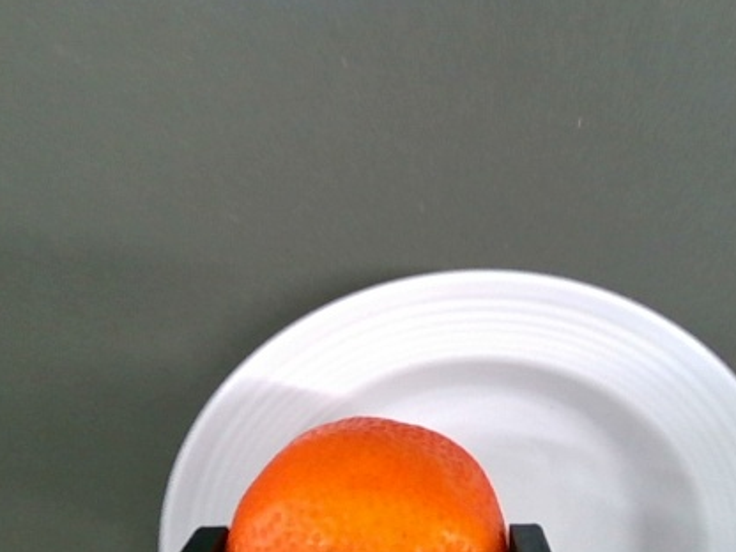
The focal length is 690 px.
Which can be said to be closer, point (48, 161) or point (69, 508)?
point (48, 161)

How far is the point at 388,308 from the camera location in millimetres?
215

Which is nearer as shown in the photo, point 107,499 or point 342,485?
point 342,485

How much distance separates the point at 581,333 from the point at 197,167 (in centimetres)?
14.1

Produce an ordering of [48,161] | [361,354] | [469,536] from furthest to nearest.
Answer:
[48,161], [361,354], [469,536]

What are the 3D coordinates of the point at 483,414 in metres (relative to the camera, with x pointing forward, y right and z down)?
(0.238, 0.041, 0.049)

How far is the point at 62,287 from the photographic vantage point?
0.839 ft

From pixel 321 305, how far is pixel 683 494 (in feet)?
0.471

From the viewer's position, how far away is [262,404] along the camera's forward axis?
22.4 cm

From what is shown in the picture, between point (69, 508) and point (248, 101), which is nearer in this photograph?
point (248, 101)

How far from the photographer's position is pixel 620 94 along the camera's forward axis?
0.744ft

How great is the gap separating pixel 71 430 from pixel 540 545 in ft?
0.649

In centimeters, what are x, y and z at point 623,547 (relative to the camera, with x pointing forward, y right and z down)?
(24.3, 9.6, 10.2)

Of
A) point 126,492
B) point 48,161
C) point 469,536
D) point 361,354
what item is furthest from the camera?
point 126,492

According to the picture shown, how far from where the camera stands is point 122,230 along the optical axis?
250 mm

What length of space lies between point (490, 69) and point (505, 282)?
0.072 metres

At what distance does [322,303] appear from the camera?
0.249 metres

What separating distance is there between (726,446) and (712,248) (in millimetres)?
69

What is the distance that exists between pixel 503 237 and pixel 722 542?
0.428ft

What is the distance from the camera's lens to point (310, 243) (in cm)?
24.5

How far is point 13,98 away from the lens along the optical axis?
0.801ft

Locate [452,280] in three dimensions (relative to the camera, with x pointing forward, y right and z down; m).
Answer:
(0.211, 0.026, 0.002)

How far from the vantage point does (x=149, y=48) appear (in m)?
0.237
